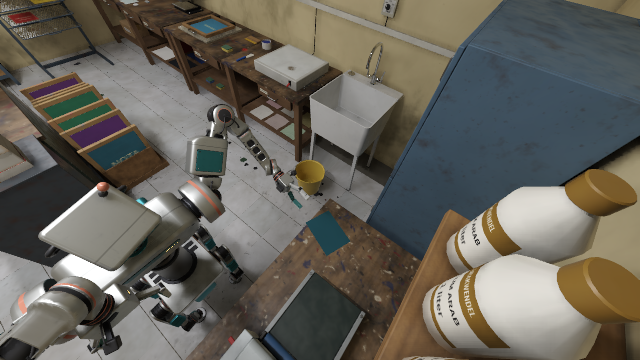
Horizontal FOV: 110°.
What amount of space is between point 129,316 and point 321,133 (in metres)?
1.95

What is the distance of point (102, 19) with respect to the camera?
11.583 ft

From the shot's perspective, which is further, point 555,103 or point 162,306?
point 162,306

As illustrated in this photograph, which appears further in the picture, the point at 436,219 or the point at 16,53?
the point at 16,53

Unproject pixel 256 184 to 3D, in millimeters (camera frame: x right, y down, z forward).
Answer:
(-642, 45, 2316)

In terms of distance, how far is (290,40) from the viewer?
2342 millimetres

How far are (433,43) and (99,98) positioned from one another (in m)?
2.82

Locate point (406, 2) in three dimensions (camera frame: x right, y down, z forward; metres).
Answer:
(0.583, -1.197, 1.545)

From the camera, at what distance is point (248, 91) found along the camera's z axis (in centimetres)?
285.8

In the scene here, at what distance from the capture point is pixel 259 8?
233.3cm

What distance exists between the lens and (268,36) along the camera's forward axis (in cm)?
249.2

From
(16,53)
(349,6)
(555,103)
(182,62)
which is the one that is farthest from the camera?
(16,53)

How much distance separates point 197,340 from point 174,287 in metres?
0.60

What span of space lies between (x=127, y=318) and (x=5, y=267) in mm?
1075

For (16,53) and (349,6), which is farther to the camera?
(16,53)

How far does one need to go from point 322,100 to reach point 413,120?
0.83m

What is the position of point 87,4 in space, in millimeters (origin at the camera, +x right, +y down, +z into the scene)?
(-3379, -2551, 3330)

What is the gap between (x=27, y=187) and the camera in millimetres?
1195

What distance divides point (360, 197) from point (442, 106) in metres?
1.70

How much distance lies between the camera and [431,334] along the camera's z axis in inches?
11.27

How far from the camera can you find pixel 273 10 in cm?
224.3

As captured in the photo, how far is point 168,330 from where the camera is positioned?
61.63 inches

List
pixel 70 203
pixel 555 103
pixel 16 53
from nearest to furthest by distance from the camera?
pixel 555 103 → pixel 70 203 → pixel 16 53
